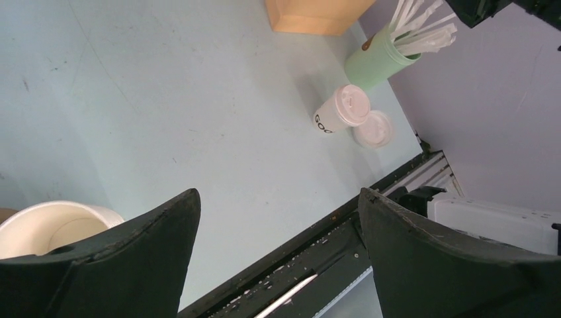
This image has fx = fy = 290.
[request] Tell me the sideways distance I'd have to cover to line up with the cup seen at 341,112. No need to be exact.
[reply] Right 121 mm
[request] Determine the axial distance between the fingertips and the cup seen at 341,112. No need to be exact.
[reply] 348 mm
